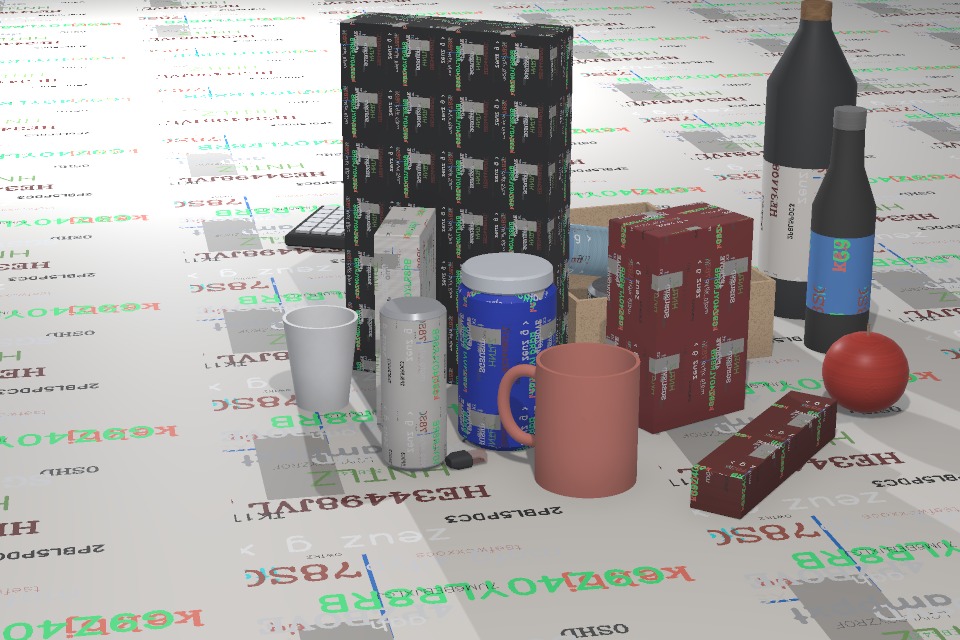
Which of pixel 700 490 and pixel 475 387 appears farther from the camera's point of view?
pixel 475 387

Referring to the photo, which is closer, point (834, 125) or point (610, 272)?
point (610, 272)

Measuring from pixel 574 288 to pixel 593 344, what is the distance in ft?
1.522

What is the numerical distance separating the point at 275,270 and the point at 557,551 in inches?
29.62

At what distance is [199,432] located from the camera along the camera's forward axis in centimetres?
159.9

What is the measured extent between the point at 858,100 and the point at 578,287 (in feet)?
3.523

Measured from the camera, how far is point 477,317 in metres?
1.526

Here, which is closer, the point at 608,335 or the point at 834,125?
the point at 608,335

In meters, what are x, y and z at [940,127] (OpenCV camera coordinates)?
(0.664, -0.277, 2.714)

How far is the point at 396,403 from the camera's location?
1.501 meters

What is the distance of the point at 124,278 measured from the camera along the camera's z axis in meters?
2.014

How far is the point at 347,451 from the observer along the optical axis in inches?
61.40

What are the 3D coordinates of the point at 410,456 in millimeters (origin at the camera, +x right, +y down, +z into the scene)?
(-56, 110, 1512)

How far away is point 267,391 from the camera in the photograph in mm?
1692

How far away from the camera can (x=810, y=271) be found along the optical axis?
5.858 feet

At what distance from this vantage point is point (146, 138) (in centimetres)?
263.7

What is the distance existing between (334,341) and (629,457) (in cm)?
29.4
